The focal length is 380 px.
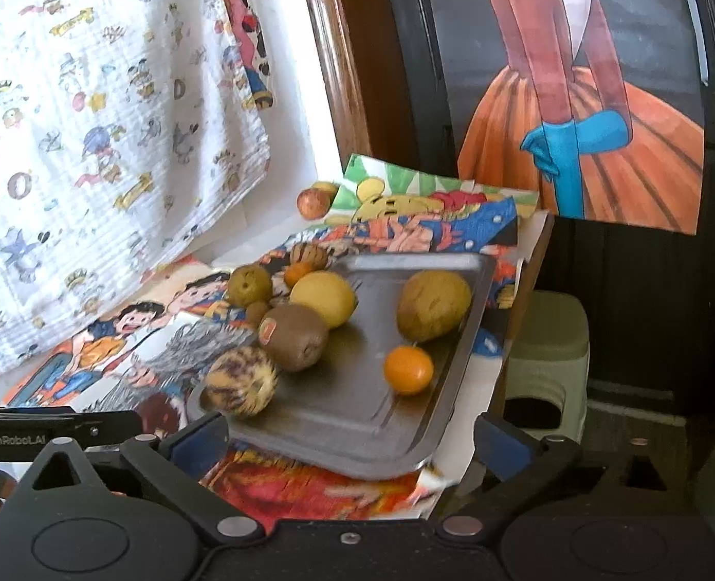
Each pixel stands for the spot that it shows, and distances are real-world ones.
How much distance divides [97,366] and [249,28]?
648 mm

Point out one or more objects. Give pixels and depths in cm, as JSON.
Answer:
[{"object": "orange", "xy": [408, 370], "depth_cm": 25.3}, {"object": "tray", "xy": [347, 432], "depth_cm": 24.1}]

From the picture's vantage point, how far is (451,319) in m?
0.30

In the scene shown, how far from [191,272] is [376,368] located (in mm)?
400

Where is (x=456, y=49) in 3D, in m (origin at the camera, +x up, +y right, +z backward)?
(0.551, 0.224, -0.728)

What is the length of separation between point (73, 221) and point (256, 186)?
361mm

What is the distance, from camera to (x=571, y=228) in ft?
2.59

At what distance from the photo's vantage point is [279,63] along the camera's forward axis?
27.00 inches

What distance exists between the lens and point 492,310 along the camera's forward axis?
34.2cm

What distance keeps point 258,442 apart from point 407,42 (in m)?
0.91

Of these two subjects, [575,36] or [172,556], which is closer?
[172,556]

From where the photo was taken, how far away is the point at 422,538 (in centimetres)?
5.0

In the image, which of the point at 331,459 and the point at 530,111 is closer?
the point at 331,459

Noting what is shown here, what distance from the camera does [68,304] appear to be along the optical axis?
0.40 meters

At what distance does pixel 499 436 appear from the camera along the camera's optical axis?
100 millimetres

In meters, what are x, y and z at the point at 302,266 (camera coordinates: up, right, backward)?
(0.029, -0.065, -0.452)

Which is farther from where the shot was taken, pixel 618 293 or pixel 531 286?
pixel 618 293

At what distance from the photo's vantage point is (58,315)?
386mm
